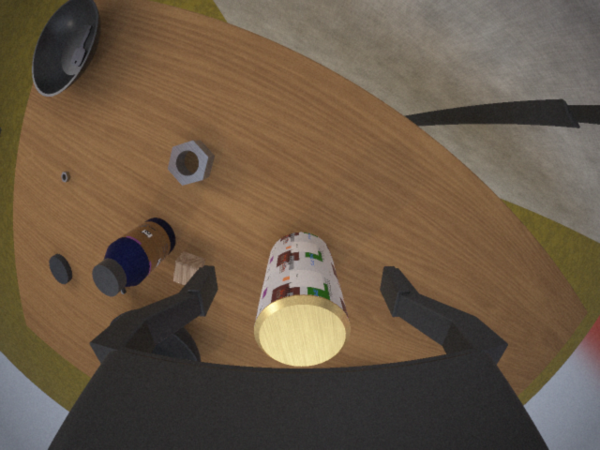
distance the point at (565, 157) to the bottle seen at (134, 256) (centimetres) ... 65.6
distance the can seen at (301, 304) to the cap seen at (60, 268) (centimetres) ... 37.9
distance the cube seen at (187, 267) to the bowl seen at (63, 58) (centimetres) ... 32.6
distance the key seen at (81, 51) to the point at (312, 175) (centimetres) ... 32.5
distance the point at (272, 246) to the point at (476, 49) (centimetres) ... 39.2
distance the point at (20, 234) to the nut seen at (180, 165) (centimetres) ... 37.8
